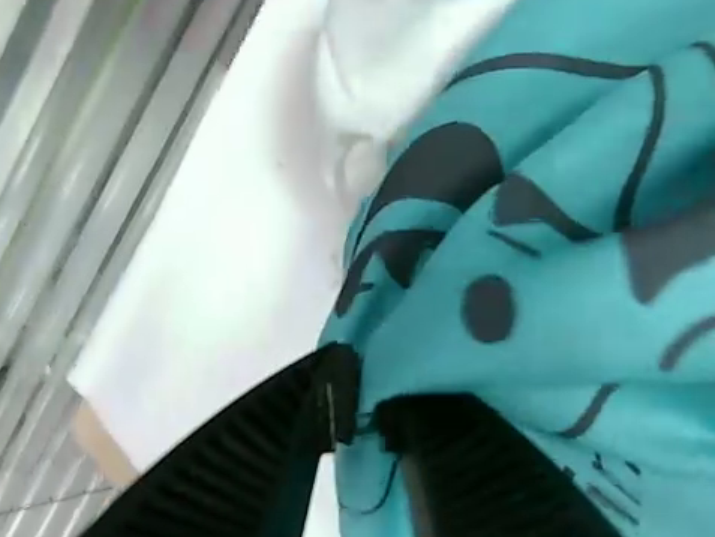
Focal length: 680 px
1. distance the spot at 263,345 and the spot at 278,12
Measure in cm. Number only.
10.6
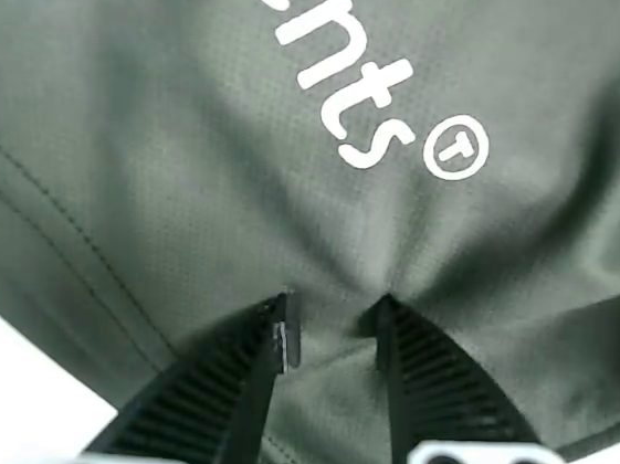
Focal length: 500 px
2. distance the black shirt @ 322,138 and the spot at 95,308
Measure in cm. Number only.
6.5
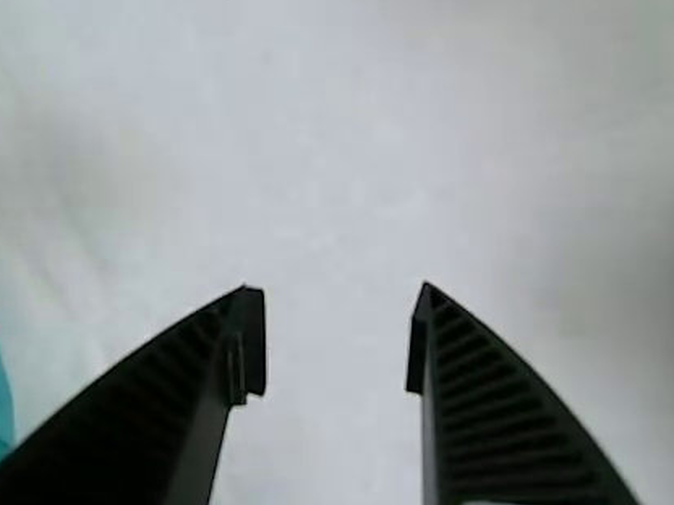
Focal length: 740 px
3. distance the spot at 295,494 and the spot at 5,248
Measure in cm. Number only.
12.7
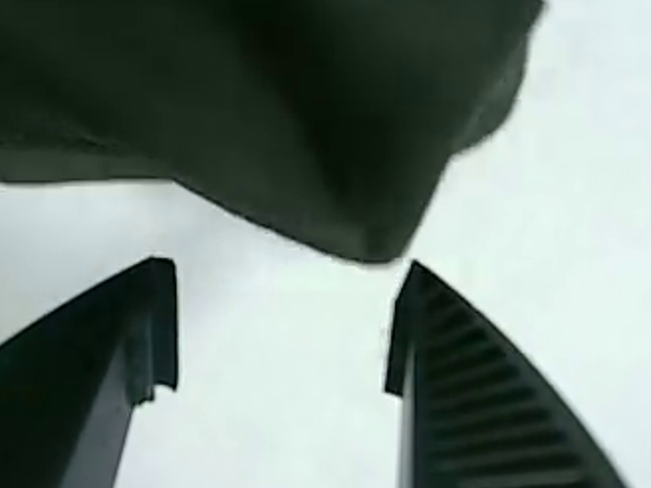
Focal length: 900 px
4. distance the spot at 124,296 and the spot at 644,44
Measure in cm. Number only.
9.4
